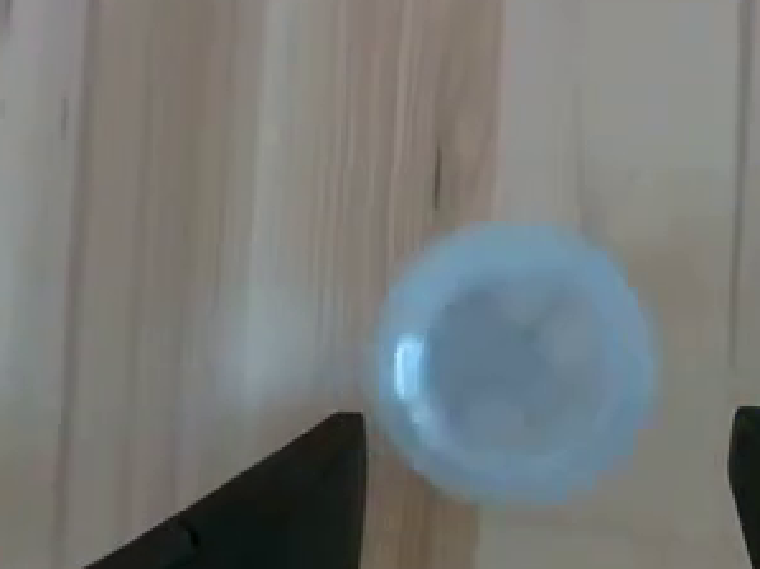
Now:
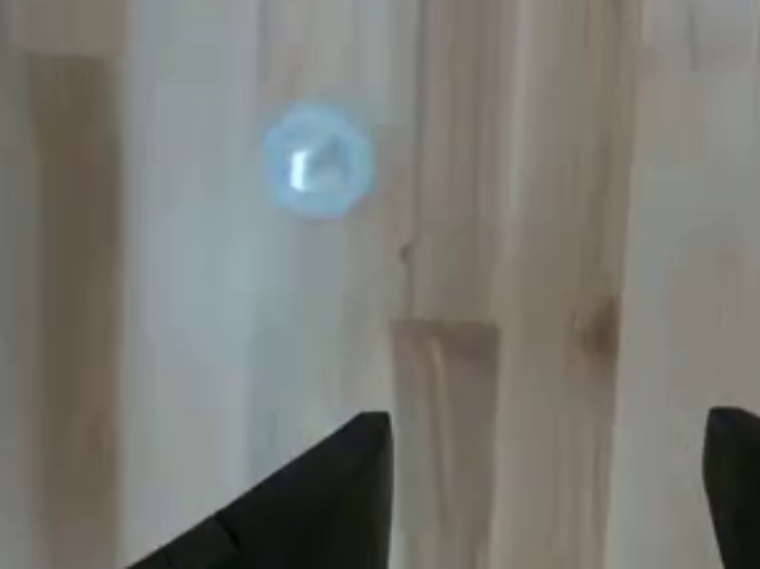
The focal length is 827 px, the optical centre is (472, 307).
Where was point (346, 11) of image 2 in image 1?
out of view
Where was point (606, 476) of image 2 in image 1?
out of view
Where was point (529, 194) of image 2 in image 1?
out of view
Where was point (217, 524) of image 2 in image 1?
on the gripper
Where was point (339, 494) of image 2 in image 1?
on the gripper
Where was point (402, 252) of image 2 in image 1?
out of view
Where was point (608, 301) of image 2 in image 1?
out of view
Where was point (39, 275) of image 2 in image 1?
out of view
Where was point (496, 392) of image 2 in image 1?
out of view
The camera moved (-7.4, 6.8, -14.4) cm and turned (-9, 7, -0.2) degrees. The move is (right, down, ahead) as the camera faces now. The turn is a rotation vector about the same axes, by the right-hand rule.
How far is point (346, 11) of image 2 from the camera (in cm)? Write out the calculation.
In image 1: out of view, so can't triangulate
Estimated depth: about 27.9 cm
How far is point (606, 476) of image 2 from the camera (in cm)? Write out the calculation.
In image 1: out of view, so can't triangulate
Estimated depth: about 30.6 cm
